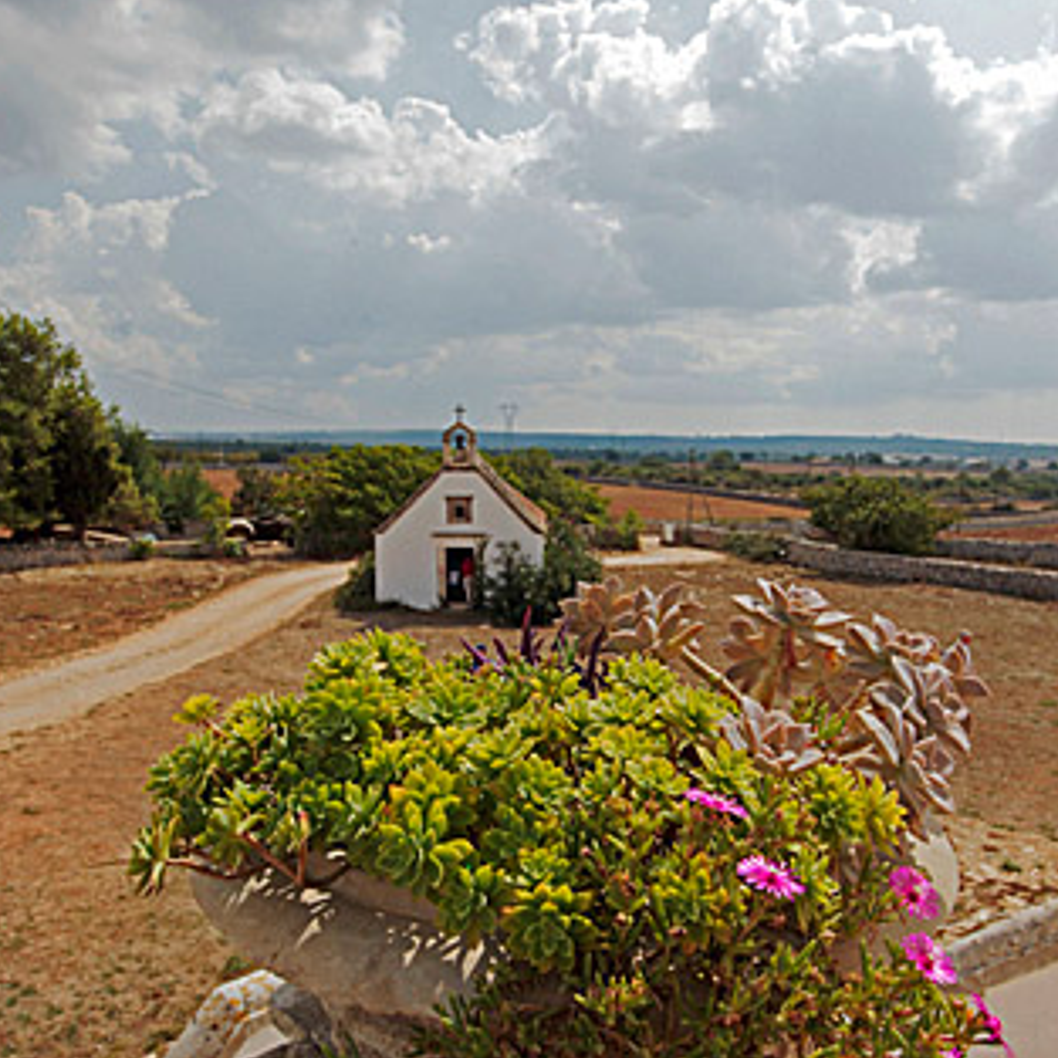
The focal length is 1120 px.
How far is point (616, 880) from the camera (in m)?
0.884
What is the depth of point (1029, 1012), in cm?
203.5
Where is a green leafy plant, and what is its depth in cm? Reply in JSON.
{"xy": [627, 907], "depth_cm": 88.3}
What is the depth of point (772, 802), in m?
0.911
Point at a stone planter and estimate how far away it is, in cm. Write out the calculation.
Position in the image: (393, 941)
Endpoints: (238, 948), (948, 914)
Size in the image = √((948 - 238)² + (948 - 914)²) = 711 px
Physical size ≈ 56.7 cm
Depth = focal length × physical size / size in the image = 1120 × 56.7 / 711 = 89.3 cm
